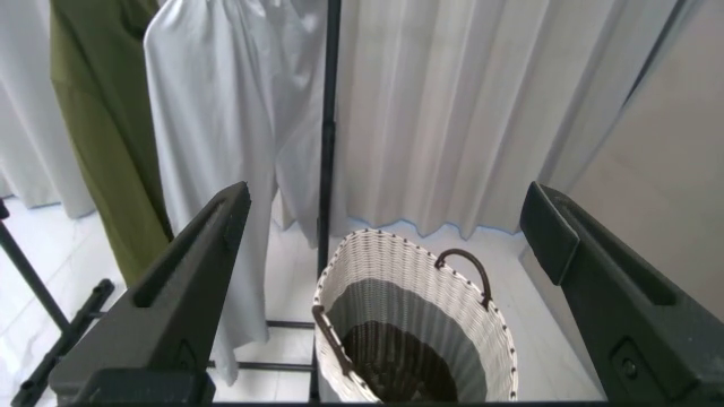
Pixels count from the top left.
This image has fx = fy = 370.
Query: Does pixel (88, 279) appear deeper in the image than pixel (499, 244)?
Result: No
Query: Tell me how far it is between pixel (88, 279) and pixel (717, 302). (in m)
Result: Approximately 1.76 meters
Query: How far back from the lens is pixel (717, 302), in m?
Result: Approximately 0.83 meters
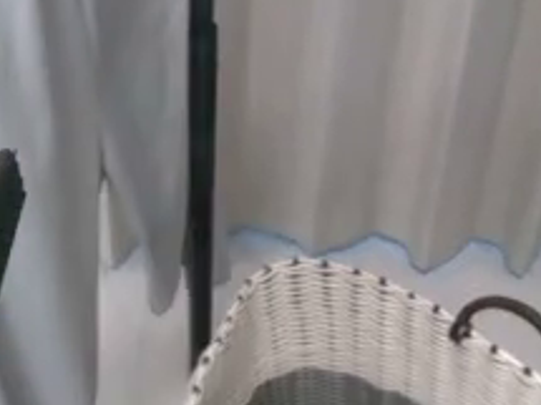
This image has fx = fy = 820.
Query: Does pixel (44, 31) appear deeper in the image than pixel (393, 262)?
Result: No
Query: Tell me how far it is between pixel (44, 31) and pixel (56, 207). (in m)
Result: Approximately 0.15 meters
Query: How far back from the lens is pixel (49, 232), in m?
Result: Approximately 0.66 meters
